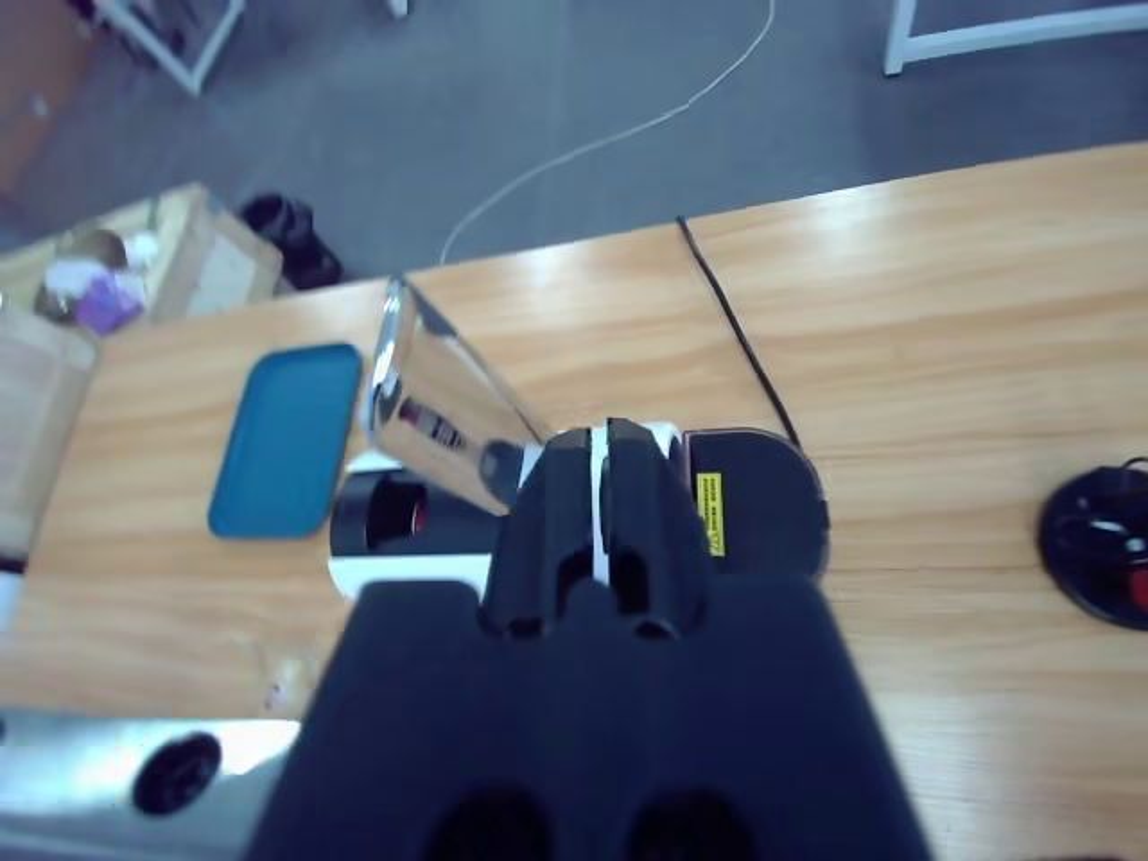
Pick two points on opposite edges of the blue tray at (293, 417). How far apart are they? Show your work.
Actual size ≈ 24.0 cm
Edges: (260, 537), (315, 347)
Apparent size = √((315 - 260)² + (537 - 347)²) = 198 px
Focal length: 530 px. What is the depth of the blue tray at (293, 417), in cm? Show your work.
Distance from the camera = focal length × actual size / apparent size = 530 × 24.0 / 198 = 64.2 cm
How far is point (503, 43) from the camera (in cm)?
212.9
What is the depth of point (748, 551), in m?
0.273
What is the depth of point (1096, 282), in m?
0.424
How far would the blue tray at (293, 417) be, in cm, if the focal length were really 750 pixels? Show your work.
Distance from the camera = focal length × actual size / apparent size = 750 × 24.0 / 198 = 90.9 cm
